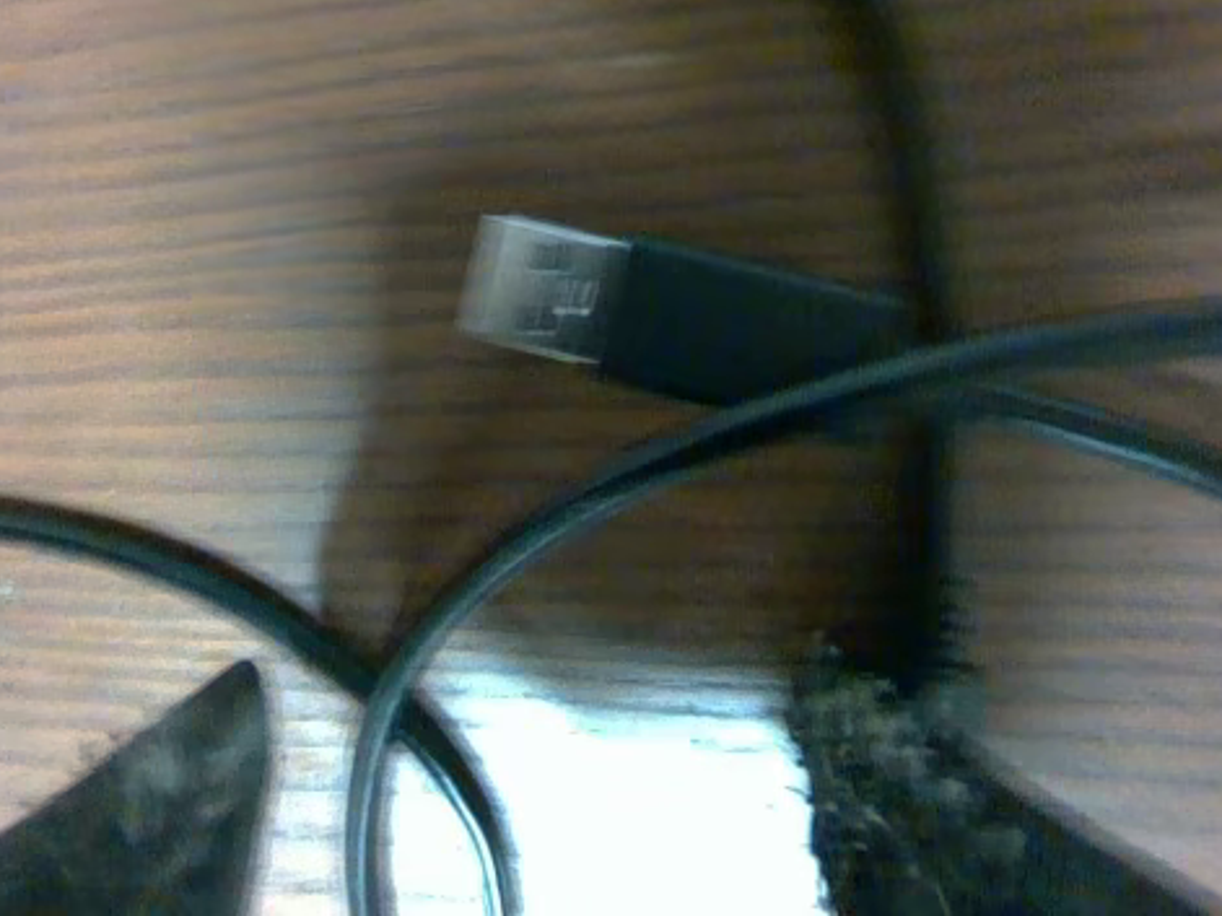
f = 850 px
What's the depth to the black usb plug at <706, 328>? [centimetres]
9 cm

Could you tell me how long the black usb plug at <706, 328> is in the real world? [centimetres]
4 cm

